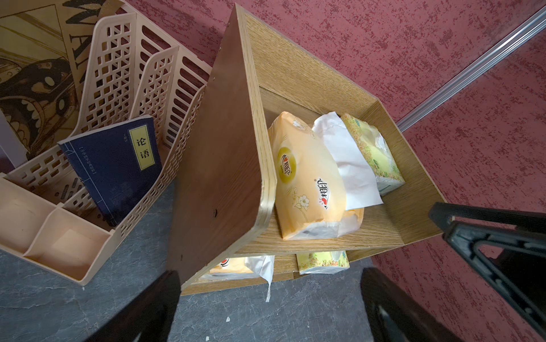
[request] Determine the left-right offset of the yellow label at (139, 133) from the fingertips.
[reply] Seen from the wrist camera, the yellow label at (139, 133) is offset from the fingertips by 24.3 centimetres left.
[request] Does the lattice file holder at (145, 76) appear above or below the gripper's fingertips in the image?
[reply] The lattice file holder at (145, 76) appears above the gripper's fingertips in the image.
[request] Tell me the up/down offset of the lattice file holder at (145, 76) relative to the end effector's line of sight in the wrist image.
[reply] To bring the jaws onto the lattice file holder vertically in the wrist view, the gripper should travel 7.4 centimetres up.
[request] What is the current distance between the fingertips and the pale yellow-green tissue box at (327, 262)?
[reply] The gap from the gripper tips to the pale yellow-green tissue box at (327, 262) is around 28.0 centimetres.
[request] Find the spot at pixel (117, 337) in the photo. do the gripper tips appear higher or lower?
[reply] The gripper tips are higher in the photo.
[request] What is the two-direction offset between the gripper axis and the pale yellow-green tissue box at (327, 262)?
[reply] To center the pale yellow-green tissue box at (327, 262) on the tool axis, the gripper moves 9.9 centimetres right and 20.1 centimetres down.
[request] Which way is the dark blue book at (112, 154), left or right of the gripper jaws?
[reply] The dark blue book lies to the gripper's left.
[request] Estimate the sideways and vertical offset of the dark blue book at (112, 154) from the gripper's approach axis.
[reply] The sideways and vertical offset from the gripper's axis to the dark blue book at (112, 154) is 27.4 centimetres left and 4.0 centimetres down.
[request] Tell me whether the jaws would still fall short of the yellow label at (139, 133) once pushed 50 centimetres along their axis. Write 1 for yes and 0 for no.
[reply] 0
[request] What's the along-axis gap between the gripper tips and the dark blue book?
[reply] In the gripper's forward direction, the gap from the tips to the dark blue book measures 24.4 centimetres.
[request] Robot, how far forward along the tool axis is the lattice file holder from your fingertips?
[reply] The forward distance from the fingertips along the gripper's pointing direction to the lattice file holder is 27.7 centimetres.
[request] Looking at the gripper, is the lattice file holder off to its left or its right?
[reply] To reach the lattice file holder, the hand has to go left.
